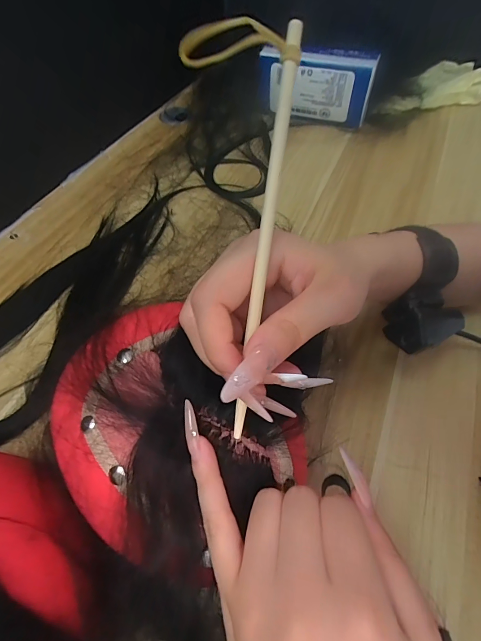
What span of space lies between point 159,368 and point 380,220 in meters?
0.41

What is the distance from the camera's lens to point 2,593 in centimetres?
16.0

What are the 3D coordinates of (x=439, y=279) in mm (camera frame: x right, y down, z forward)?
(156, -32, 264)

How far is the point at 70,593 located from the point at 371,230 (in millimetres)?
485

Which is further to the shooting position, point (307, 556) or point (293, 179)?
point (293, 179)

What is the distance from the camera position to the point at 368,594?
125 mm

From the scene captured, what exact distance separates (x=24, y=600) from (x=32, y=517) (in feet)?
0.12

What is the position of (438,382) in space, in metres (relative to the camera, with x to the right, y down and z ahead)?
(0.188, 0.059, 0.320)

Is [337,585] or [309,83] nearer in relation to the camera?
[337,585]

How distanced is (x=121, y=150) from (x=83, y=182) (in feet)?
0.29

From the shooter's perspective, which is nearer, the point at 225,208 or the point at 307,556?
the point at 307,556

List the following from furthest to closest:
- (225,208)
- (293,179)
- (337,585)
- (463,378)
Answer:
(293,179)
(225,208)
(463,378)
(337,585)

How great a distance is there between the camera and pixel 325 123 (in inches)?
22.39

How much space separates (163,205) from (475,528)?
0.47 metres

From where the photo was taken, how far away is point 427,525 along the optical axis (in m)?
0.25

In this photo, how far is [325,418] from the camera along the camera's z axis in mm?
290

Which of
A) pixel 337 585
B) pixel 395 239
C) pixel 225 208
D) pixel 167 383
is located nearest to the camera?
pixel 337 585

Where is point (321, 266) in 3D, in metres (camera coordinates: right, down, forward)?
(0.038, -0.025, 0.160)

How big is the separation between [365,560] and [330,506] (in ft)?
0.08

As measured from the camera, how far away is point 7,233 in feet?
1.42

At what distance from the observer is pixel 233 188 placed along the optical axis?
0.48 meters

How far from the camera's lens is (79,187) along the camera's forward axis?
1.618 ft

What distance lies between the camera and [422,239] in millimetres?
257
